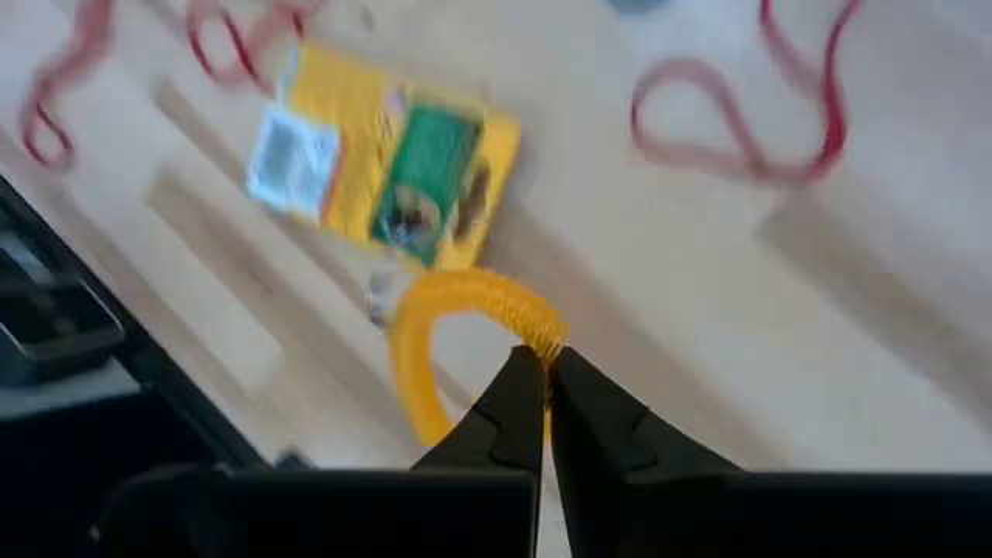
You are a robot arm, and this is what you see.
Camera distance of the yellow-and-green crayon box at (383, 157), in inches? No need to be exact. 8
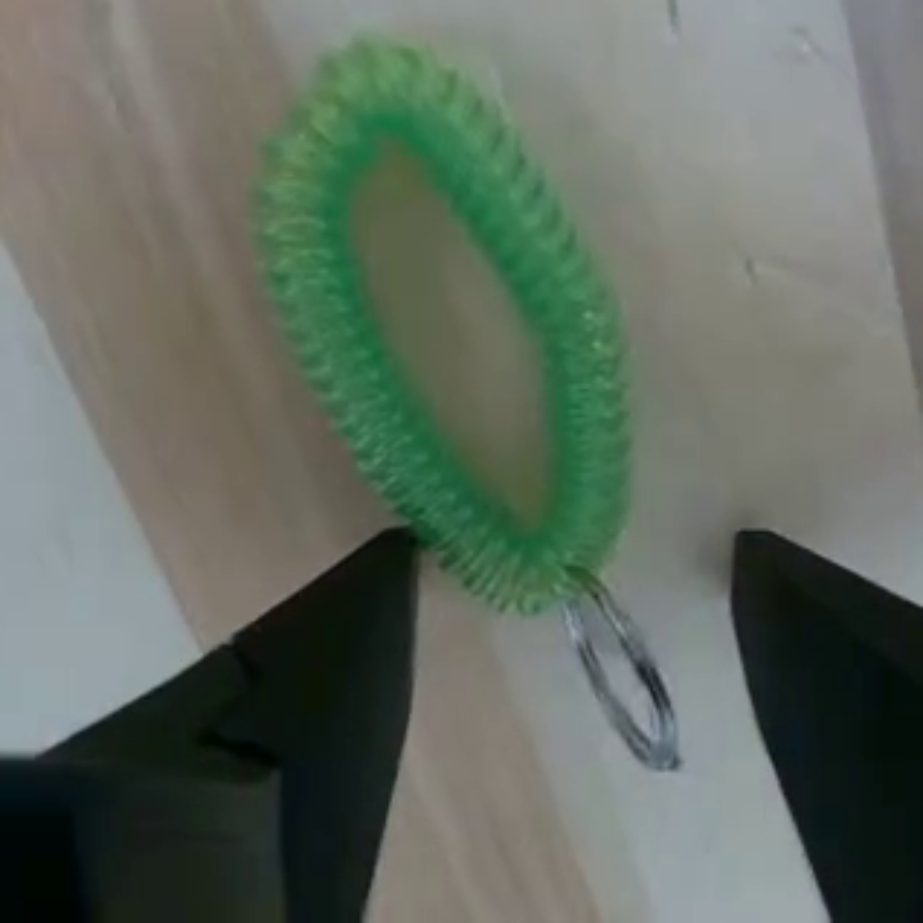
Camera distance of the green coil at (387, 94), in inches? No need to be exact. 4
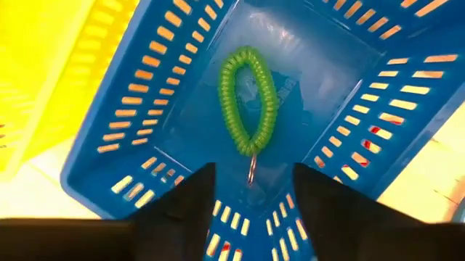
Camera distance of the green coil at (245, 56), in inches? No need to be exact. 5
